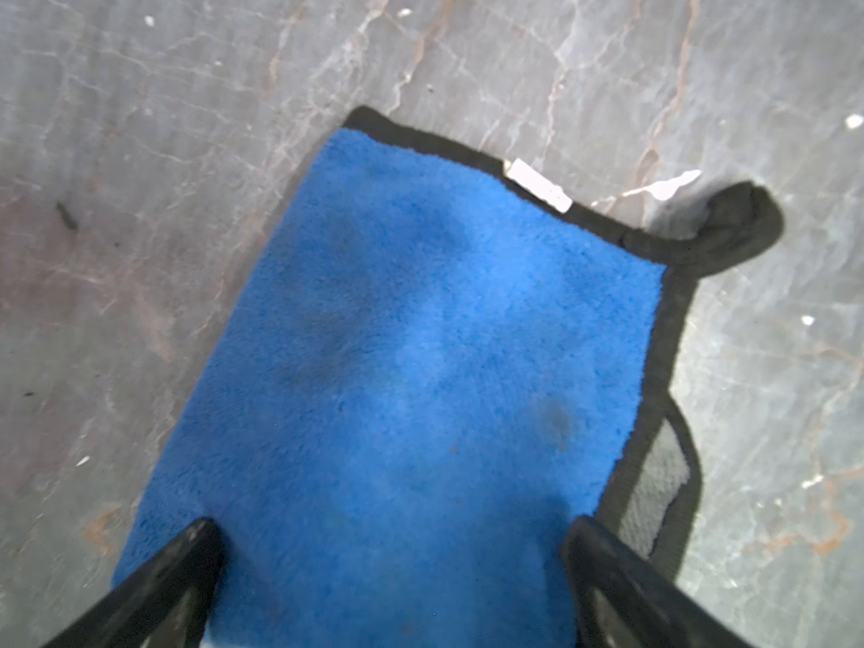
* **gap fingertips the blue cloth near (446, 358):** 45 mm
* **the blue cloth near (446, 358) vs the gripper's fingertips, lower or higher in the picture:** higher
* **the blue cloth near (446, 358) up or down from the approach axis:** up
